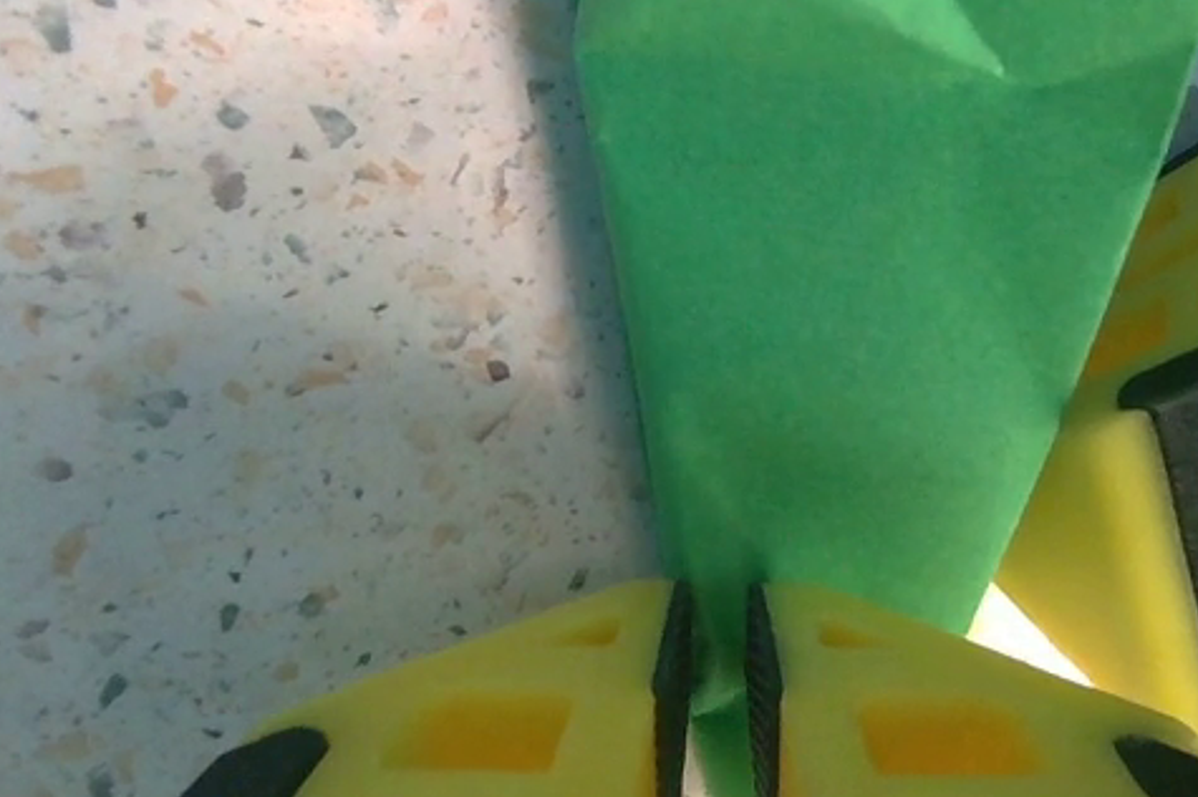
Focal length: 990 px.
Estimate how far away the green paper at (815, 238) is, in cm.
8.6
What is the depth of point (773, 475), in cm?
9.2
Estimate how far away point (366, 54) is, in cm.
8.2
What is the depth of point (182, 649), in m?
0.081
